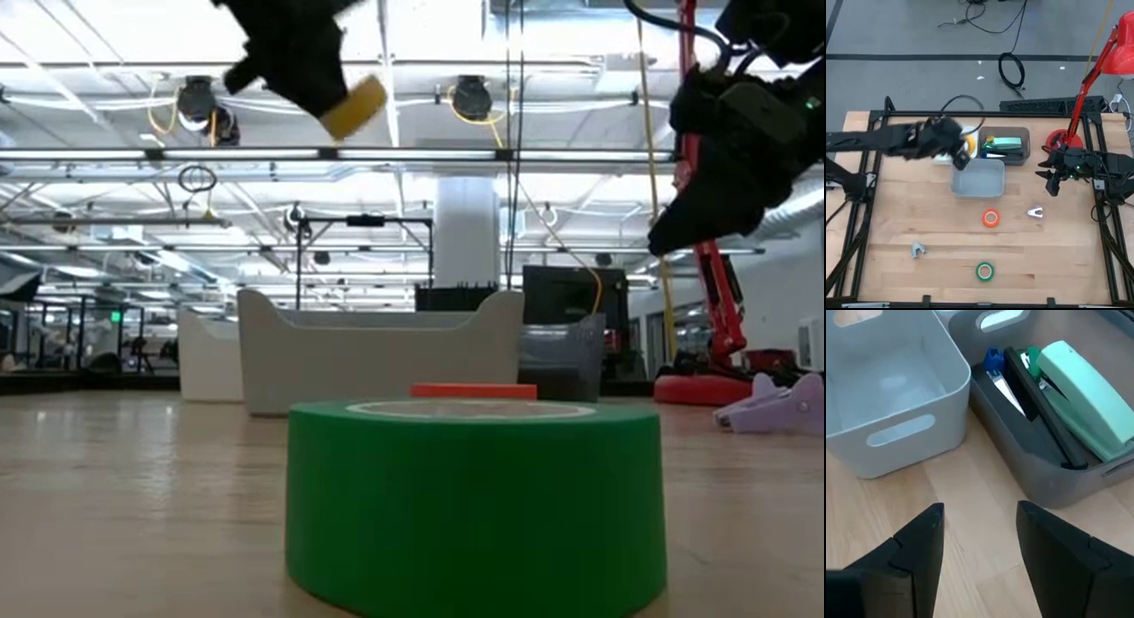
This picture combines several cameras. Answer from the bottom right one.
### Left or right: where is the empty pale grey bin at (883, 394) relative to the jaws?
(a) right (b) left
b

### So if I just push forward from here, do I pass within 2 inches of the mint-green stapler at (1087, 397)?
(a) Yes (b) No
b

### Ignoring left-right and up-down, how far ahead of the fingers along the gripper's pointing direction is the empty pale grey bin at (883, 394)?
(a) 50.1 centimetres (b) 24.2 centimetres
b

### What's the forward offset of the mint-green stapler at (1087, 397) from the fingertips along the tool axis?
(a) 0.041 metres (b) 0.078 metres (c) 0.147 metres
c

